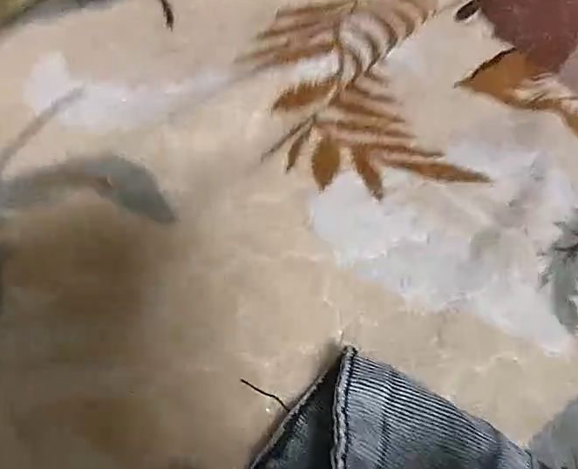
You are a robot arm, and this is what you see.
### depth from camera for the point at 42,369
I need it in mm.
around 113 mm

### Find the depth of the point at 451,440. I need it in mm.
around 139 mm

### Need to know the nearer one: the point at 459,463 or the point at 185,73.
the point at 459,463

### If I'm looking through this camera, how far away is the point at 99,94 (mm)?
around 204 mm

